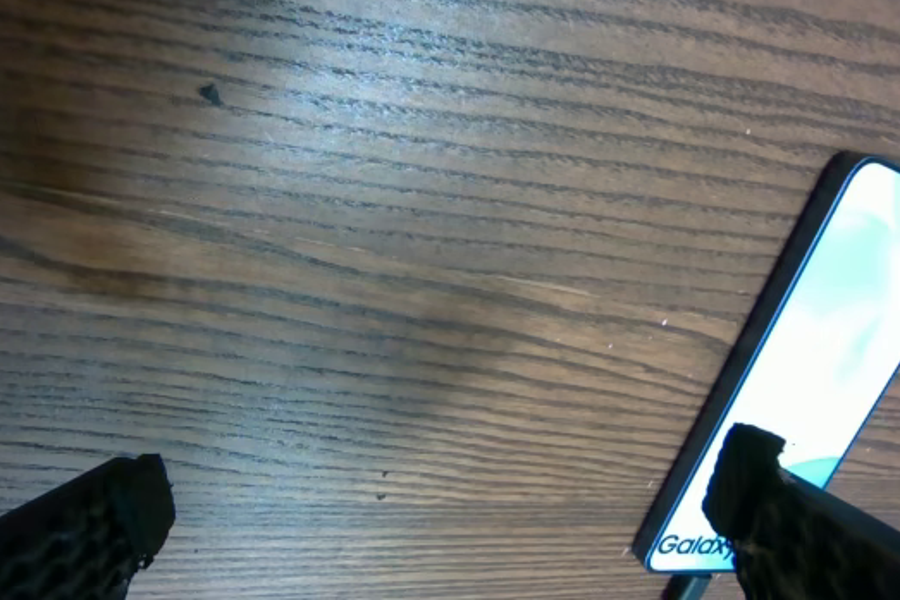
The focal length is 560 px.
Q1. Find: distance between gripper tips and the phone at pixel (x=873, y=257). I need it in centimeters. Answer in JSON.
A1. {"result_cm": 17.3}

